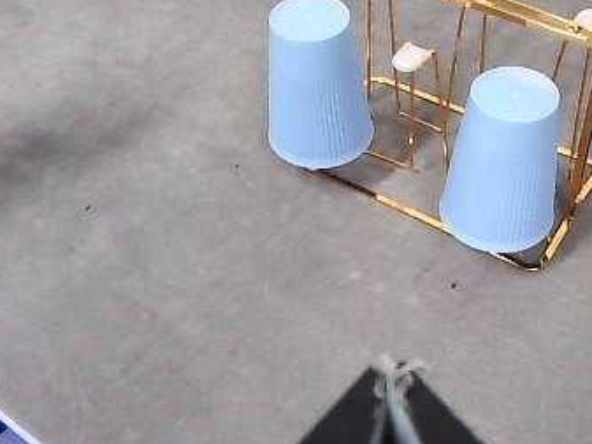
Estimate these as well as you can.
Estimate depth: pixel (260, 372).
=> Approximately 21.3 inches.
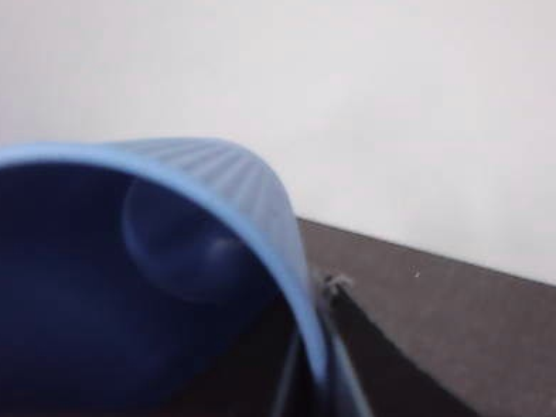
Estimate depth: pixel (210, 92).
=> Approximately 37.1 inches.
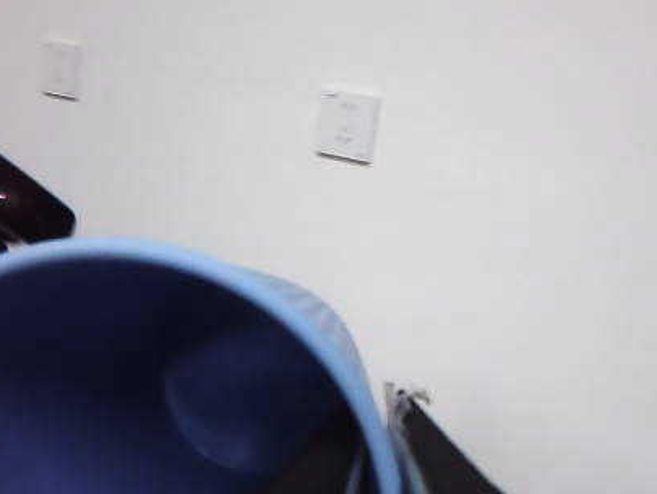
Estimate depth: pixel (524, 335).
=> Approximately 35.0 inches.
